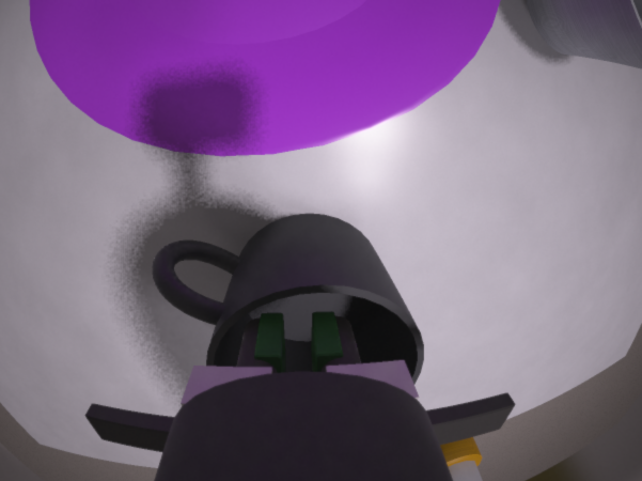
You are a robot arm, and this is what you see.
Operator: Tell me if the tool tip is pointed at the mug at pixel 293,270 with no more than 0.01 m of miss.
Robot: No.
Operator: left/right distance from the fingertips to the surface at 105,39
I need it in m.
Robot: left 0.10
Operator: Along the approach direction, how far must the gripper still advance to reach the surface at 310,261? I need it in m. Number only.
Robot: 0.01
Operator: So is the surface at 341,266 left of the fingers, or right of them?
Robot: right
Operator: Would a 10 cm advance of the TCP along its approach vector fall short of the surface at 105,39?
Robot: No.
